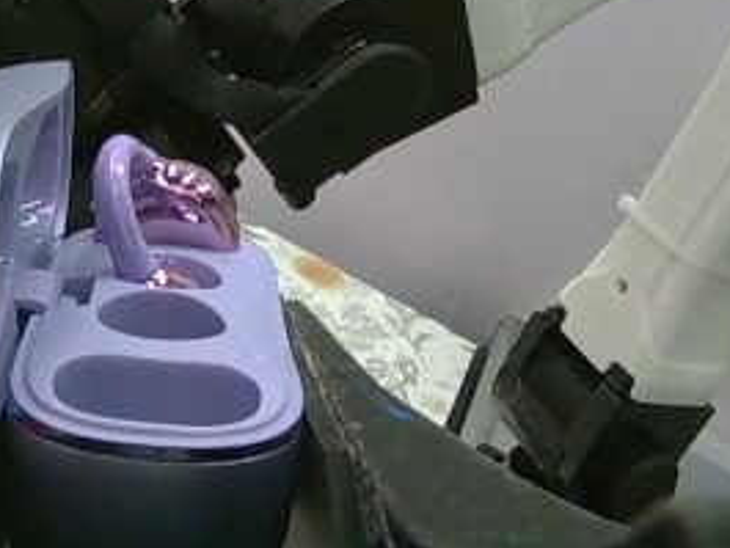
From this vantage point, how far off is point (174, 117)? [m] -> approximately 0.313 meters
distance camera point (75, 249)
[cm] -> approximately 12.4 centimeters
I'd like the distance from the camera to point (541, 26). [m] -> approximately 0.344 meters
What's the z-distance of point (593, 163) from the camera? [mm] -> approximately 802 millimeters
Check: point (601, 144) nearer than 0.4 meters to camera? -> no
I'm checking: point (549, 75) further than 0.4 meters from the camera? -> yes
